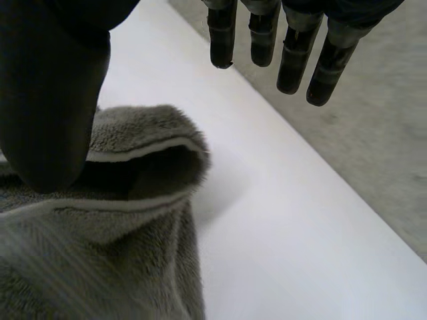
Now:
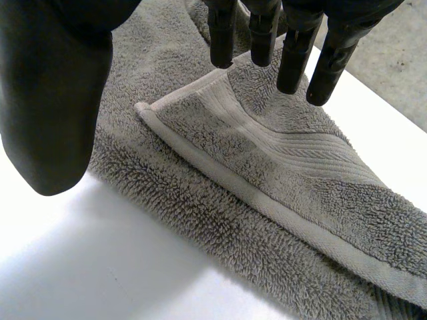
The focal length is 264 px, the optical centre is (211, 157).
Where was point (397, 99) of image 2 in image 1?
[327, 150]
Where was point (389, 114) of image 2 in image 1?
[317, 168]
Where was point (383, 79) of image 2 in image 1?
[315, 128]
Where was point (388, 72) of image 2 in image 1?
[319, 122]
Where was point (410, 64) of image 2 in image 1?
[339, 118]
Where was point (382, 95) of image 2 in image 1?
[313, 145]
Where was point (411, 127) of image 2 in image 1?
[338, 182]
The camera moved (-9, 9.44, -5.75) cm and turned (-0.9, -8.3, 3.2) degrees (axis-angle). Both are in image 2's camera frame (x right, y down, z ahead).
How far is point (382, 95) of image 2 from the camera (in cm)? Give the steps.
In image 1: (313, 145)
Lens distortion: small
With the camera's turn undone = (313, 145) rotated by (0.9, 8.3, -3.2) degrees = (359, 133)
Parallax in y = 133 - 95 = 38 px
Pixels from centre = 133 - 157 = -24 px
Depth = (focal length × move down - pixels from centre × move ahead) / parallax = (264 × 9.44 - (-24) × (-5.75)) / 38 = (2492.16 - 138) / 38 = 2354.16 / 38 = 62.0 cm
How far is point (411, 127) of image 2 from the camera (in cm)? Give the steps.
In image 1: (338, 182)
Lens distortion: small
With the camera's turn undone = (338, 182) rotated by (0.9, 8.3, -3.2) degrees = (390, 171)
Parallax in y = 171 - 127 = 44 px
Pixels from centre = 171 - 157 = 14 px
Depth = (focal length × move down - pixels from centre × move ahead) / parallax = (264 × 9.44 - 14 × (-5.75)) / 44 = (2492.16 - (-80.5)) / 44 = 2572.66 / 44 = 58.5 cm
